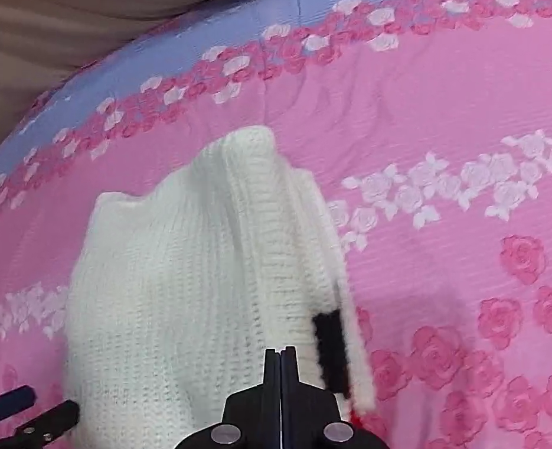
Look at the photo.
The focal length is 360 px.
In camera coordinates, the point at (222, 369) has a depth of 17.7 cm.
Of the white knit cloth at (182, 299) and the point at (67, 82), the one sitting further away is the point at (67, 82).
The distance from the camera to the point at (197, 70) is 46.4 cm.
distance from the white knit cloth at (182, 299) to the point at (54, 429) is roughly 12.1 cm
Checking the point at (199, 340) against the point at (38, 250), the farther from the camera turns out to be the point at (38, 250).
